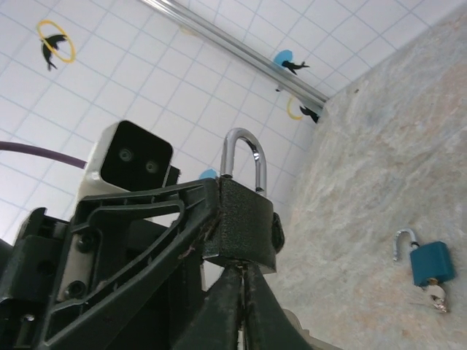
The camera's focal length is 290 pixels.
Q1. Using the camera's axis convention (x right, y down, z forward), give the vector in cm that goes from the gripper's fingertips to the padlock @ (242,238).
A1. (0.0, -1.4, 0.0)

